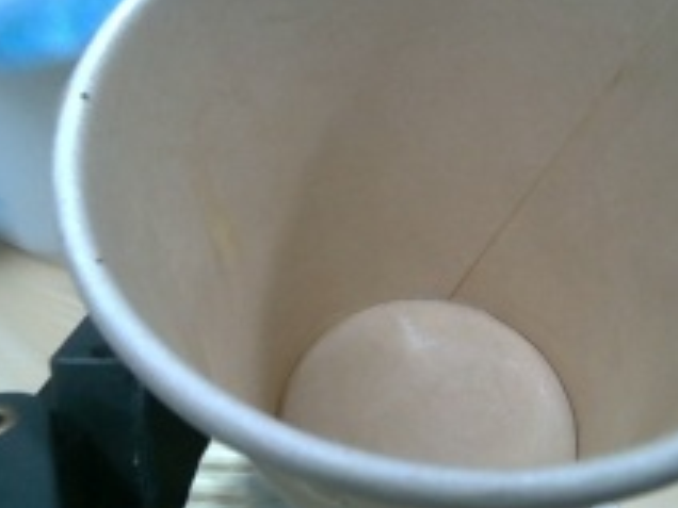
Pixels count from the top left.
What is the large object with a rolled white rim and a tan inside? It is an empty paper cup, seen from above.
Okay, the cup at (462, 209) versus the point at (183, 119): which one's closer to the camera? The point at (183, 119)
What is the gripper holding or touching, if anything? The black part at the lower left, probably the gripper, is right beside the paper cup, but it isn't clear whether it is touching or holding it.
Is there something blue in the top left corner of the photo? Yes, there is a blurry blue area in the top left corner.
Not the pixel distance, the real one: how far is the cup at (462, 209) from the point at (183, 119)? Approximately 7.2cm
